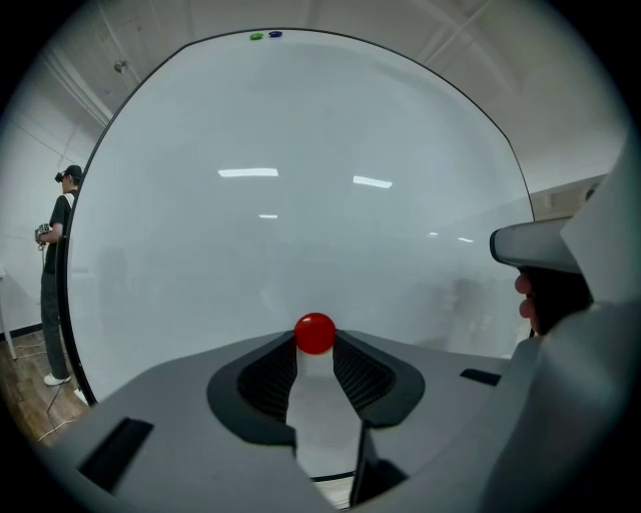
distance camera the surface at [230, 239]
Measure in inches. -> It's roughly 4.0 in from the lens.
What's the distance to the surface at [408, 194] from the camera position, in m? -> About 0.127 m from the camera.
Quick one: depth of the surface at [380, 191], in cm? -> Maybe 12.2 cm.
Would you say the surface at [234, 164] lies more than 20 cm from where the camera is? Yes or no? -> No
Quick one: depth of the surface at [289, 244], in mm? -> 108 mm.
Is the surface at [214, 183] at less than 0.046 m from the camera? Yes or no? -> No
